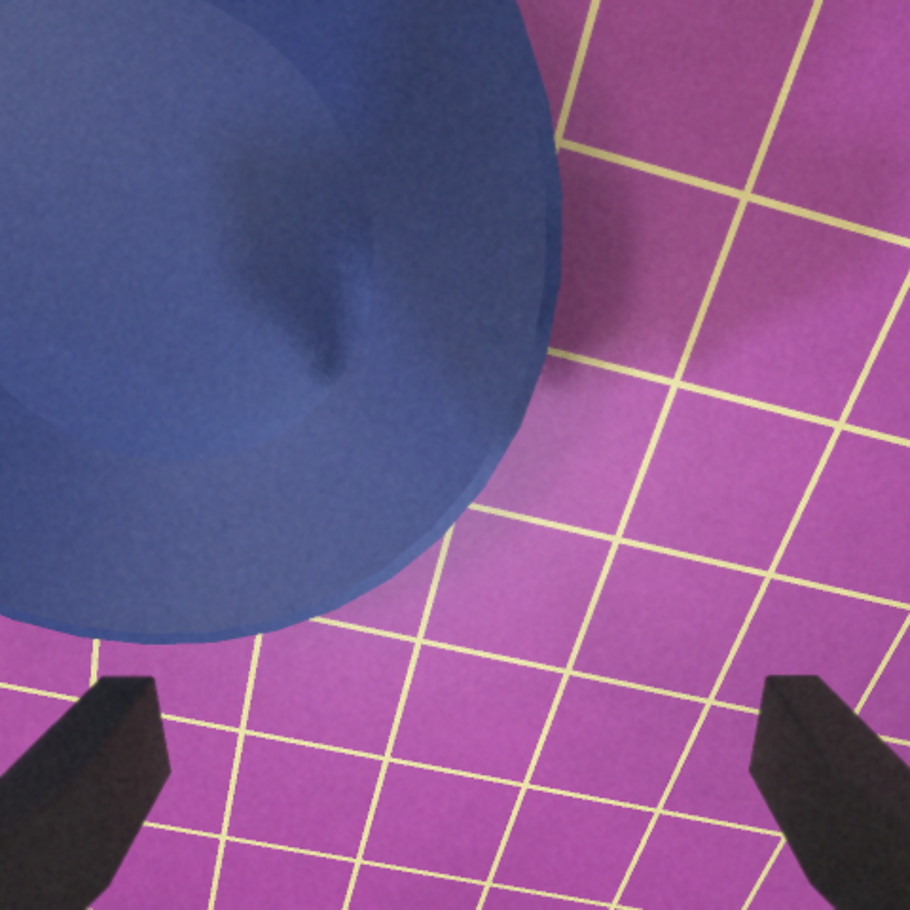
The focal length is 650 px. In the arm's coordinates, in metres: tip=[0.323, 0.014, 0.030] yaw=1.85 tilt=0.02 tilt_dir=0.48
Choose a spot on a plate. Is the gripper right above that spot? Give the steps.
Plate: at (192, 298)
Spot straight below the gripper: (459, 516)
Error right in the image ≈ -0.059 m
Error up in the image ≈ 0.044 m
Image right, in the arm's axes = (cos(yaw), sin(yaw)) = (cos(1.85), sin(1.85)) = (-0.276, 0.961)
Image up, in the arm's axes = (-sin(yaw), cos(yaw)) = (-0.961, -0.276)
Move = error right × image right + error up × image up = -0.059 × (-0.276, 0.961) + 0.044 × (-0.961, -0.276) = (-0.026, -0.069) m
Goal = tip + move = (0.323, 0.014) + (-0.026, -0.069) = (0.297, -0.055) m
Distance to move = √((-0.026)² + (-0.069)²) = 0.074 m
Lined up (within 0.02 m)? 0.074 ≥ 0.02, so no
